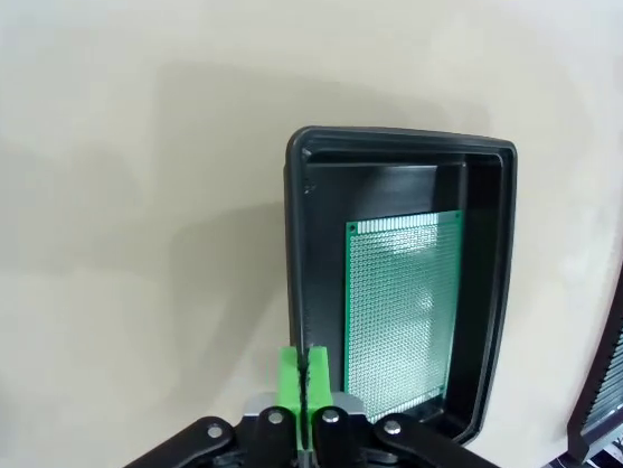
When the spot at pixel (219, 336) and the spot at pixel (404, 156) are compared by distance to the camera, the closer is the spot at pixel (404, 156).
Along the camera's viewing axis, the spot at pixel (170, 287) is 7.6 inches out.
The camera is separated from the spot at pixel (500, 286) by 7.8 inches.
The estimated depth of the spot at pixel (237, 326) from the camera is 8.3 inches.
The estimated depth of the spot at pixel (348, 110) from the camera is 7.8 inches.
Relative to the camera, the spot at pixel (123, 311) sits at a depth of 7.4 inches.
